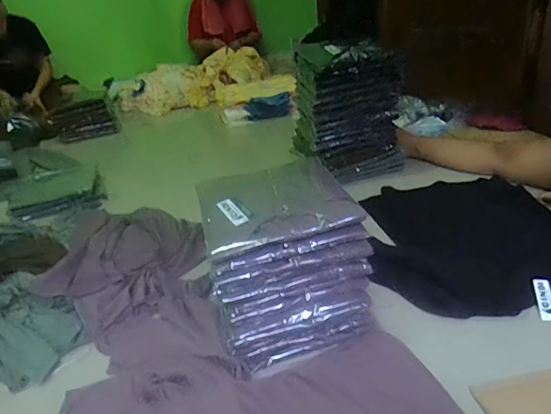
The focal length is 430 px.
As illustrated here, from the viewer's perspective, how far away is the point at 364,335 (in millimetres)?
801

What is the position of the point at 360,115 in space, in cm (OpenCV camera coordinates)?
(25.7, -27.5, 130.2)

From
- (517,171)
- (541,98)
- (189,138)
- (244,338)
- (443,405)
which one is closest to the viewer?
(443,405)

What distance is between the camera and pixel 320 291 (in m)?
0.771

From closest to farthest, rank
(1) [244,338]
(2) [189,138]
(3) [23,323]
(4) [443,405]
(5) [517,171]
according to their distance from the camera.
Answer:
(4) [443,405] < (1) [244,338] < (3) [23,323] < (5) [517,171] < (2) [189,138]

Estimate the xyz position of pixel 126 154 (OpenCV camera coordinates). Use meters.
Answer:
(-0.665, -0.233, 1.932)

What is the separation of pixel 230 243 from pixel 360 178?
2.479 ft

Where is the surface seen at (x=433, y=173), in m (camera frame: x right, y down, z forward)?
(0.487, -0.104, 1.327)

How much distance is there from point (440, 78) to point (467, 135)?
32.4 cm

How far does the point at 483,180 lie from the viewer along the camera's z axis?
1260 mm

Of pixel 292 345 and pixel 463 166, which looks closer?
pixel 292 345

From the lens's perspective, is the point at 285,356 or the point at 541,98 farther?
the point at 541,98

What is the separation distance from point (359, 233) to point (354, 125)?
67.5 cm

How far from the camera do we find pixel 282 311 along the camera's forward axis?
0.758 m

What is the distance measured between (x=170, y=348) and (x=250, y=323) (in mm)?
175

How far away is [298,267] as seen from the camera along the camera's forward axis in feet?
2.341

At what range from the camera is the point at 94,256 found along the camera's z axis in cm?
103.5

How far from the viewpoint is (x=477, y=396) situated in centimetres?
67.2

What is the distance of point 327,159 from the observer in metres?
1.351

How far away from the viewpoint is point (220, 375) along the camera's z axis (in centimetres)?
70.6

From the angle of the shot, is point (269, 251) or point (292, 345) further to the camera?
point (292, 345)

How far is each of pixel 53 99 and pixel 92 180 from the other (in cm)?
128.3

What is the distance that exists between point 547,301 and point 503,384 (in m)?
0.227
